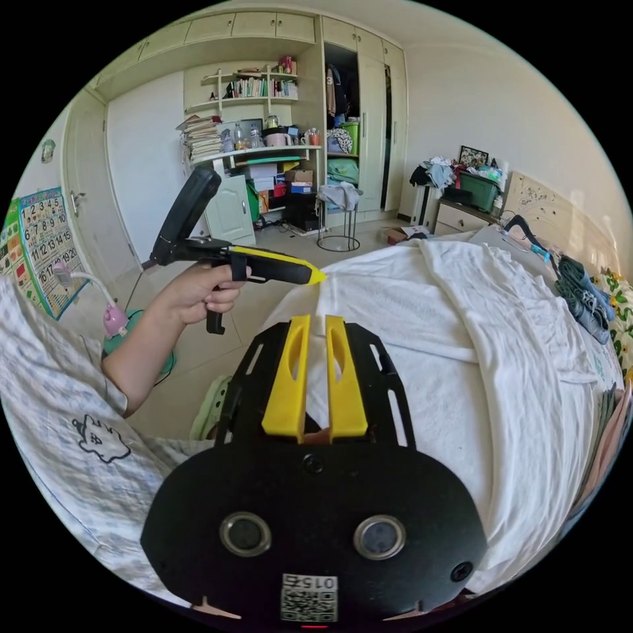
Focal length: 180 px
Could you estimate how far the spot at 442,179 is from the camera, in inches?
50.9
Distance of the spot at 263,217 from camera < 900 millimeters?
No.
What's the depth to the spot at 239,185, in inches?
53.1
